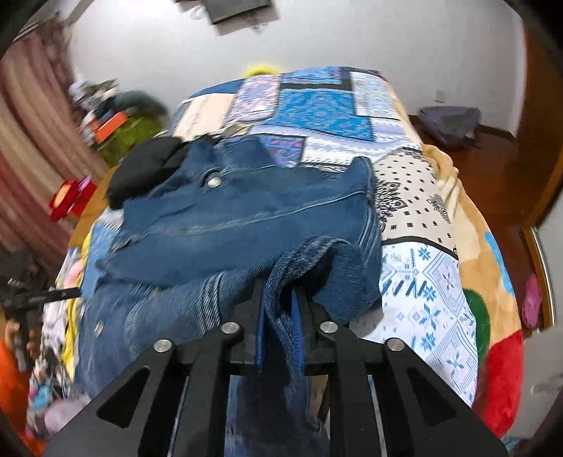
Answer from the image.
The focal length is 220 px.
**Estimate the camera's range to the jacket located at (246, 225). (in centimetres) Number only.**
25.6

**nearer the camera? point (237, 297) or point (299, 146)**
point (237, 297)

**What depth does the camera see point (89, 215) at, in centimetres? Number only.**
68.5

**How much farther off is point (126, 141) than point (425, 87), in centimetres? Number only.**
28.8

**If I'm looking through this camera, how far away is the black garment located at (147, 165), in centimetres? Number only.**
38.7

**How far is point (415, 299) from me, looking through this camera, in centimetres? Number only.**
13.2

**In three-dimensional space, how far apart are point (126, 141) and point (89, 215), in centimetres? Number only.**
89.6

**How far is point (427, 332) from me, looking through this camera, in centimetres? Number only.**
11.6

